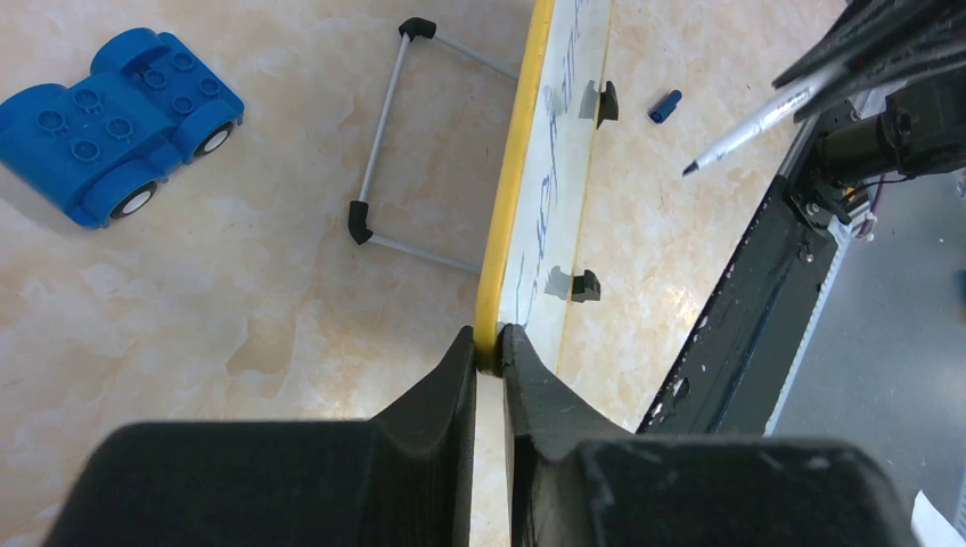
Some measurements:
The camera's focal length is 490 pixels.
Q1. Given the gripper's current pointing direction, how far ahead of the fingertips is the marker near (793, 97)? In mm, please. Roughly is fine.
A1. Approx. 106 mm

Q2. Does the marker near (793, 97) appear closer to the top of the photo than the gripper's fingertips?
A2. Yes

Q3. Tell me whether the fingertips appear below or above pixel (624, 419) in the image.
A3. Above

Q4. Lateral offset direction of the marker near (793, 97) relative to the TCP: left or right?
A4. Right

